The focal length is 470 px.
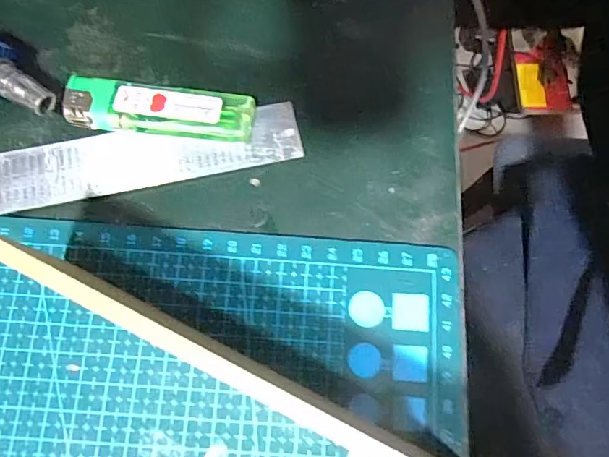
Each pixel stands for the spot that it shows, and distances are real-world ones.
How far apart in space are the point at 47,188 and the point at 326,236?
4.49 inches

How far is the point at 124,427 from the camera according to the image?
16.7 cm

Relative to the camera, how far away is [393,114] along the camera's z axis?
206 millimetres

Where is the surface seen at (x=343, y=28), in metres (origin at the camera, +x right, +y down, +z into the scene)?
(0.018, -0.093, 0.217)

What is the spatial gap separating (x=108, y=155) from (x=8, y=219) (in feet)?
0.150

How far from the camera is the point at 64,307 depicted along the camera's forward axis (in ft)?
0.579

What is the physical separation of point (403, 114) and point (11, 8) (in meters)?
0.184

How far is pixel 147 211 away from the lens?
0.191 metres

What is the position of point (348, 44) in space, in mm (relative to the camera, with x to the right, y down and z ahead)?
(20, -85, 216)

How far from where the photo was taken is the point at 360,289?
182 mm

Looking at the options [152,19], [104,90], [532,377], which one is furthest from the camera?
[532,377]

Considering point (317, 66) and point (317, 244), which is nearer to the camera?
point (317, 244)

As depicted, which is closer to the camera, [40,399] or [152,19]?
[40,399]

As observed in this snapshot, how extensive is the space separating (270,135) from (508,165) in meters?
0.421

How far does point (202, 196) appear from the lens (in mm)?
193

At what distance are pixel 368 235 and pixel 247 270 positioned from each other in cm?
5.0

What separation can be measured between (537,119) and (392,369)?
3.262 feet

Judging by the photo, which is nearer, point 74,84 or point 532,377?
point 74,84

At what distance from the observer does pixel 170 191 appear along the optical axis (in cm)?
19.3

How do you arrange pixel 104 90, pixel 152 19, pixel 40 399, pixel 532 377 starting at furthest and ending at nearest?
pixel 532 377 → pixel 152 19 → pixel 104 90 → pixel 40 399

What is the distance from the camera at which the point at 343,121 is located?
0.204 metres

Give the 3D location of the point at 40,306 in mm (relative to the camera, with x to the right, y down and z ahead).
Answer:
(-99, 29, 177)

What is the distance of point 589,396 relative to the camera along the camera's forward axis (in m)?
0.319
